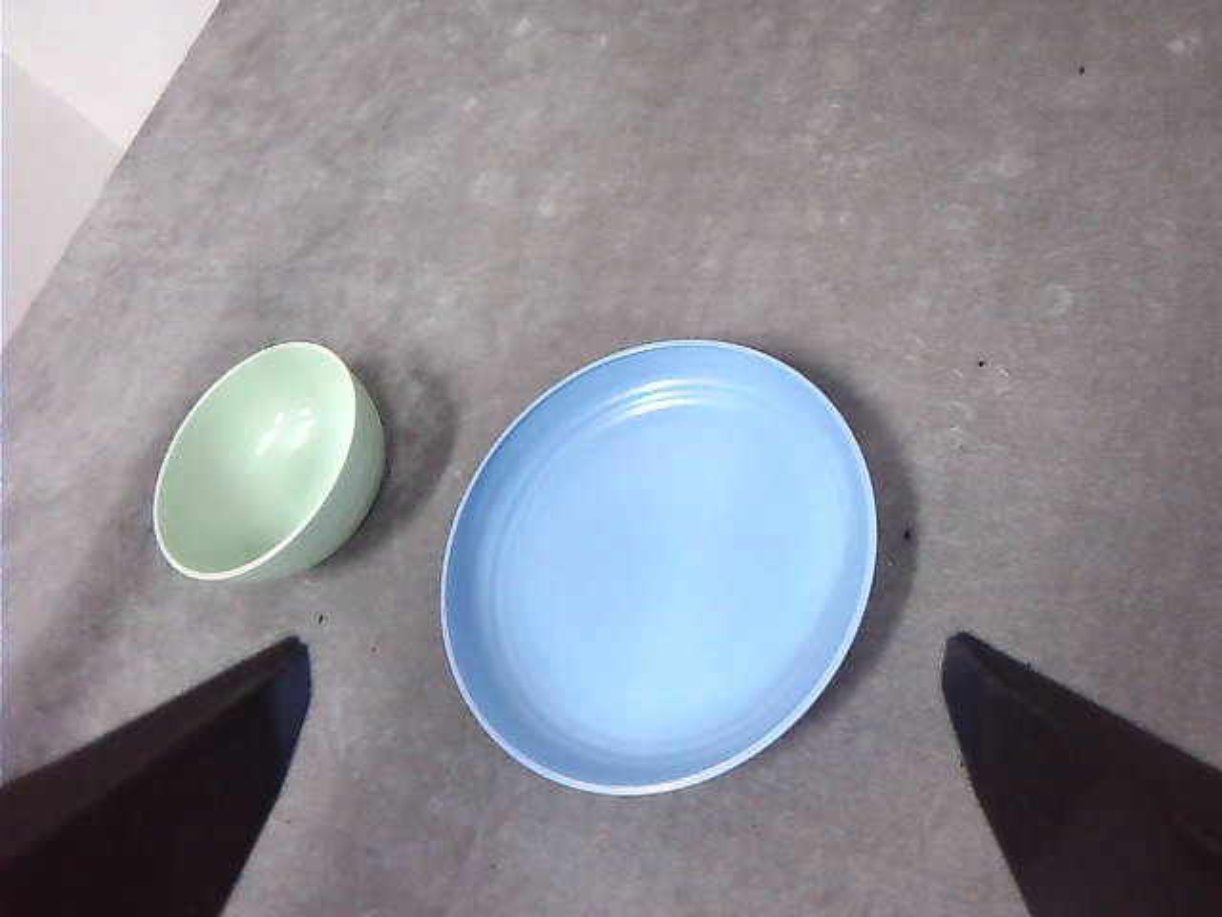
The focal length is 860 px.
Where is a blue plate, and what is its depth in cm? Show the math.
Location: (659, 562)
Edges: (490, 736), (827, 399)
Span in pixels = sqrt((827 - 490)**2 + (736 - 399)**2) = 477 px
Actual span ~ 19.5 cm
Distance from the camera = focal length * actual span / span in pixels = 860 * 19.5 / 477 = 35.2 cm
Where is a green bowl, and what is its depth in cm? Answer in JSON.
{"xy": [270, 465], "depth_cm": 52.4}
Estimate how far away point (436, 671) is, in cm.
41.1
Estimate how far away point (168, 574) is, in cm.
52.6
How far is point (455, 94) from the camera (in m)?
0.610
